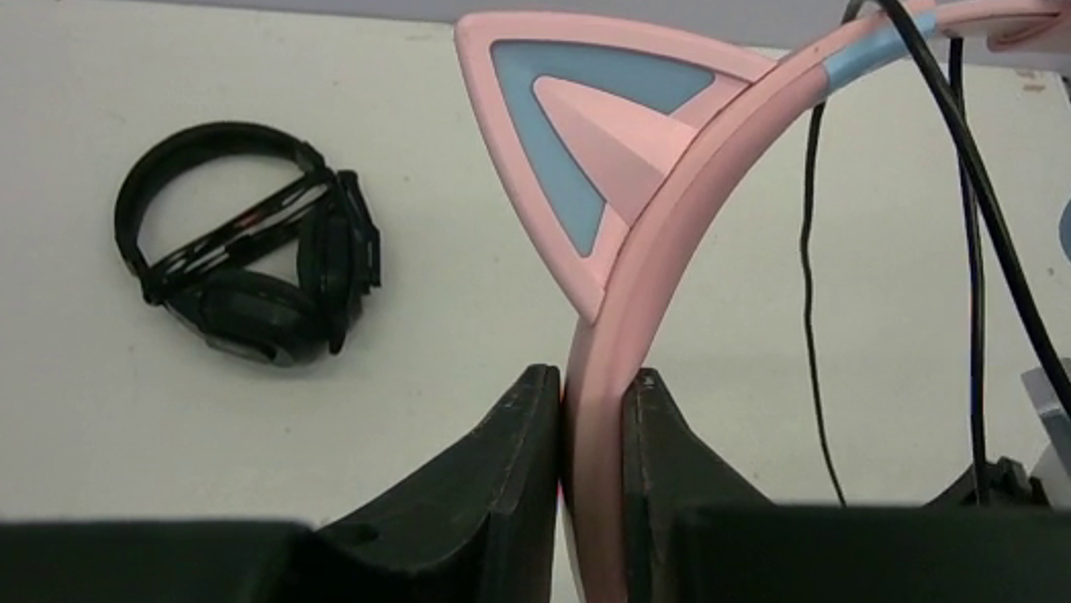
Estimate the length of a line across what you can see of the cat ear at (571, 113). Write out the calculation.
Real size ≈ 4.2 cm
Endpoints: (455, 31), (664, 179)
Size in the image = sqrt((664 - 455)^2 + (179 - 31)^2) = 256 px
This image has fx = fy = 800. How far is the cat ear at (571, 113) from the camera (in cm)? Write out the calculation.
Depth = focal length * real size / size in the image = 800 * 4.2 / 256 = 13.1 cm
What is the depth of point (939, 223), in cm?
78.4
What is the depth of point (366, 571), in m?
0.043
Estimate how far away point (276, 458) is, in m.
0.555
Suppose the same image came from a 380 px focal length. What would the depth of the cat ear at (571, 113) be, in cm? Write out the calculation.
Depth = focal length * real size / size in the image = 380 * 4.2 / 256 = 6.2 cm
